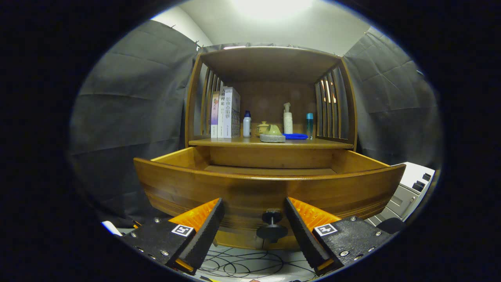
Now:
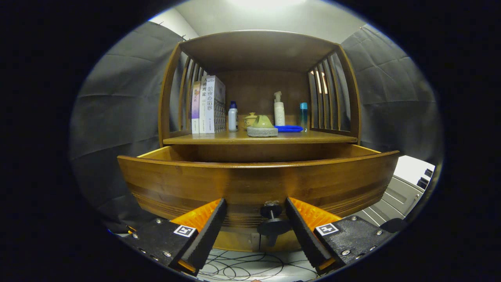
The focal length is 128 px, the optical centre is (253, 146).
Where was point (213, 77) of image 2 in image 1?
[230, 89]
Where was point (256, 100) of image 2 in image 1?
[268, 109]
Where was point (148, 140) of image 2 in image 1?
[165, 142]
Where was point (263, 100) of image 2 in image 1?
[274, 109]
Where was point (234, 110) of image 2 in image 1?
[248, 119]
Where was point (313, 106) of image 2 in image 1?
[319, 116]
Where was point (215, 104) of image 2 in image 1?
[232, 113]
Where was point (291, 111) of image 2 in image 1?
[299, 120]
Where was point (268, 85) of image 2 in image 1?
[279, 96]
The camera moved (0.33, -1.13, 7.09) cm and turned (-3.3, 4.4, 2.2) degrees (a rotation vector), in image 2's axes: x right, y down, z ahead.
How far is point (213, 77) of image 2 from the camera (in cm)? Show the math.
Match in image 1: (230, 89)
Lens distortion: too large to triangulate
Depth by eye ≈ 39.3 cm
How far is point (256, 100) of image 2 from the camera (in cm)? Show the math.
Match in image 1: (268, 109)
Lens distortion: too large to triangulate
Depth by eye ≈ 58.8 cm
